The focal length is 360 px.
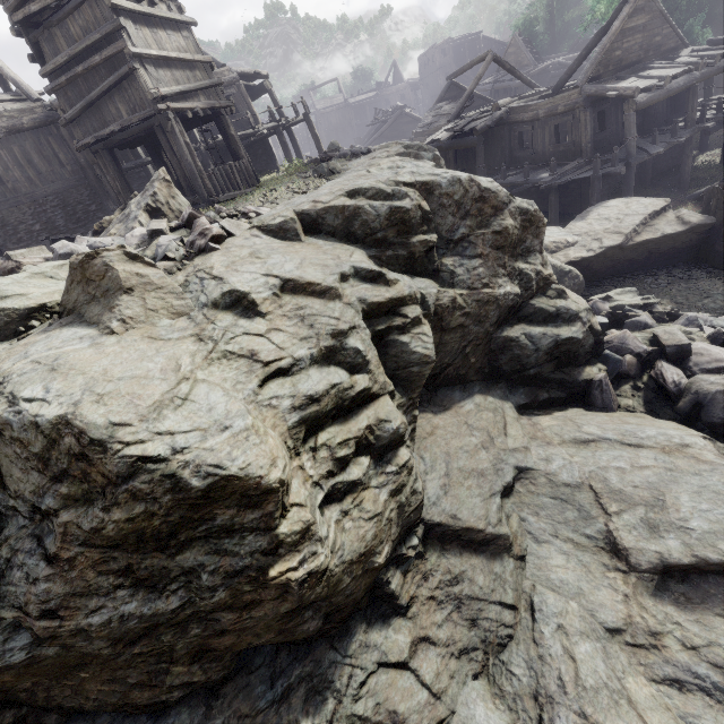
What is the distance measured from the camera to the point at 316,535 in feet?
11.1

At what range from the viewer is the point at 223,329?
156 inches

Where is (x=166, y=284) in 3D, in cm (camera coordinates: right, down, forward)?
(-218, -87, 404)

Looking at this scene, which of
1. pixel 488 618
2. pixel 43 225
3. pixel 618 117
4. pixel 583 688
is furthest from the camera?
pixel 618 117

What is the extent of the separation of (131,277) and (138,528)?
2507mm

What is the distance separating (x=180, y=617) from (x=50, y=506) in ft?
4.68

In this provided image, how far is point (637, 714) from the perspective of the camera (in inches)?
161

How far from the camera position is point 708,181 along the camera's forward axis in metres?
18.8

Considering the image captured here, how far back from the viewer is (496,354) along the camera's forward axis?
8.18 meters

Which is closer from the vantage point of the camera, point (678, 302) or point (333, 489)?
point (333, 489)

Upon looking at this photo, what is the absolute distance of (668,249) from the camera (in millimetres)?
13203

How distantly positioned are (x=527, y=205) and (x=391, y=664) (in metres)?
8.69

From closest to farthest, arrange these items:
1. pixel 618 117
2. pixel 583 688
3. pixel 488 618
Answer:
pixel 583 688
pixel 488 618
pixel 618 117

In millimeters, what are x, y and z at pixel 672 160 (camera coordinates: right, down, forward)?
(18550, -12063, 21625)

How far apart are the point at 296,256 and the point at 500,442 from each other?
490 centimetres

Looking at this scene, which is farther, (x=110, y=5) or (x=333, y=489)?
(x=110, y=5)

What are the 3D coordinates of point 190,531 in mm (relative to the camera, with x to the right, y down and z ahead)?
(-1419, 1401, 2998)

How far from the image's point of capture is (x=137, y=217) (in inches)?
315

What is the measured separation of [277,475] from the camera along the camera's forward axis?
9.93 feet

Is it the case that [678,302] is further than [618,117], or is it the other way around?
[618,117]

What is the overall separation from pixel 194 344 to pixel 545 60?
183ft

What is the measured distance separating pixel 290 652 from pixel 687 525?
5688 millimetres

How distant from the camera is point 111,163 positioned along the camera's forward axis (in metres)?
12.0
